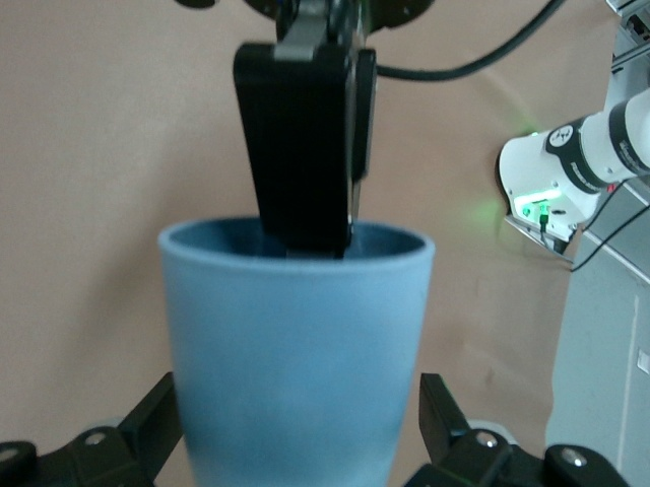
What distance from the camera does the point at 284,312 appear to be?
103mm

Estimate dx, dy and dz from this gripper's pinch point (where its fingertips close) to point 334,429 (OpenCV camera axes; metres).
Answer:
(0.012, -0.008, -0.048)

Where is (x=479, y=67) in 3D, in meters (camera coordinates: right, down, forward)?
(0.160, -0.190, 0.411)

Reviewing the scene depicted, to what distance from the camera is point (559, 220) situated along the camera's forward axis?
27.78 inches

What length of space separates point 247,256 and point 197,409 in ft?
0.24

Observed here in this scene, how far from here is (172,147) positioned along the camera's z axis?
1.529 feet

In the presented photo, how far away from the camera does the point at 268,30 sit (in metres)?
0.55

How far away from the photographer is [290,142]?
0.14 m

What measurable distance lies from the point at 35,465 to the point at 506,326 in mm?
693

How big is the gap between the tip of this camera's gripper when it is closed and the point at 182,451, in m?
0.34

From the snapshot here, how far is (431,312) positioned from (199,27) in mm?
513

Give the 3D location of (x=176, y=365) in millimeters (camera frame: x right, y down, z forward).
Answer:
(-48, 37, 124)

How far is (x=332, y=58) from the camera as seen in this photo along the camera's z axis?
118 mm

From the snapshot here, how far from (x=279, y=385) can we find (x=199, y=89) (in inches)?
18.60

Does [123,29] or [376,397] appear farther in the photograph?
[123,29]

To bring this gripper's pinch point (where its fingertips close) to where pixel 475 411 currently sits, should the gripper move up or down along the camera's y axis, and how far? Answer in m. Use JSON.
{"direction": "down", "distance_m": 0.196}

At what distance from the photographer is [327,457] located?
118 millimetres

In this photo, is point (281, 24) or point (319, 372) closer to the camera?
point (319, 372)

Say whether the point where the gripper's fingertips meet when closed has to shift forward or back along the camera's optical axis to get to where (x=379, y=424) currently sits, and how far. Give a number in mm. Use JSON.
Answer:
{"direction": "back", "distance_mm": 38}

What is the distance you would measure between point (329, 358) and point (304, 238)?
7.0cm

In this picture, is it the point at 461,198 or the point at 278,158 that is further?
the point at 461,198

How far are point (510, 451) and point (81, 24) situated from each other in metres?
0.56

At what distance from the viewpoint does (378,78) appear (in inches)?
24.35

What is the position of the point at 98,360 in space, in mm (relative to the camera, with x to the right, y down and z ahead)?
(-237, 116, 402)

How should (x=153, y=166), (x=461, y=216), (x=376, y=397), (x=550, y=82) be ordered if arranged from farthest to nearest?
1. (x=550, y=82)
2. (x=461, y=216)
3. (x=153, y=166)
4. (x=376, y=397)

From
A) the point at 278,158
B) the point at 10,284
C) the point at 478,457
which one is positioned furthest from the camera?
the point at 10,284

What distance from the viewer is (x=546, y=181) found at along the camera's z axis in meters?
0.65
